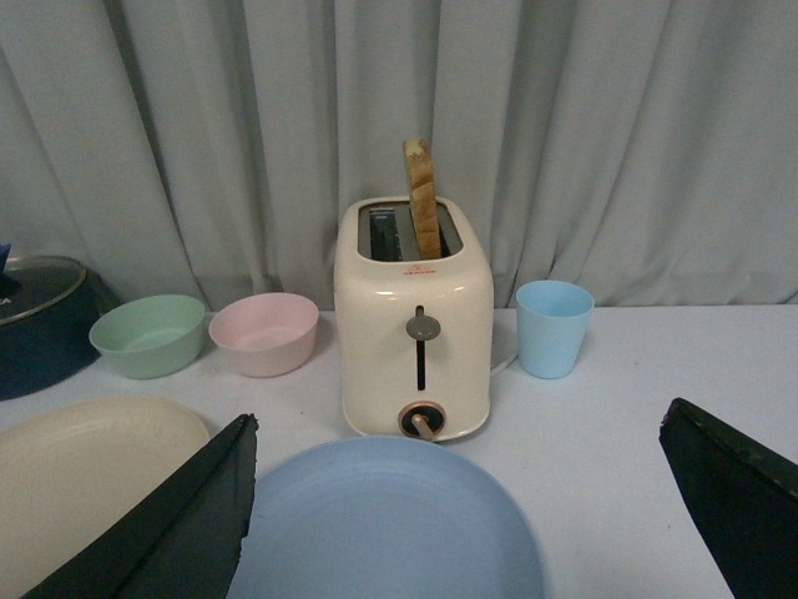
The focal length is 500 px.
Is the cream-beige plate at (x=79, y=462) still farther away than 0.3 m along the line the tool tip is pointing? No.
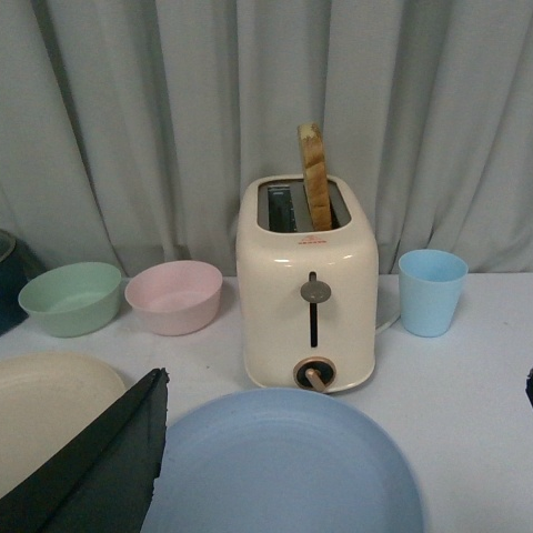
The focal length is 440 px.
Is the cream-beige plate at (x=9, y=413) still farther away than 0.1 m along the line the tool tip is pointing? Yes.
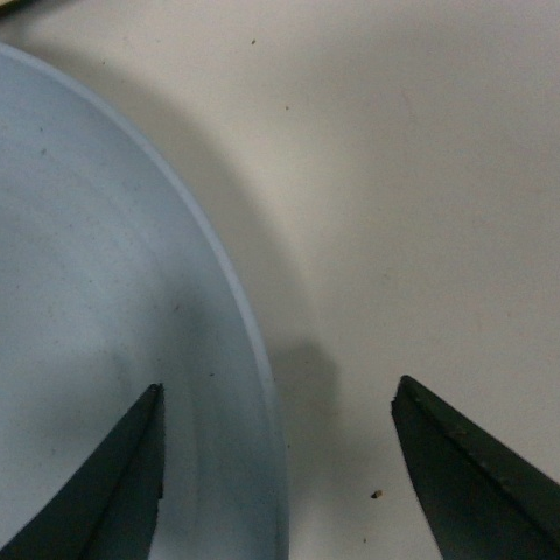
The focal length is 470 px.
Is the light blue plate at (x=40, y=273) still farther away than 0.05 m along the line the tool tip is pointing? No.
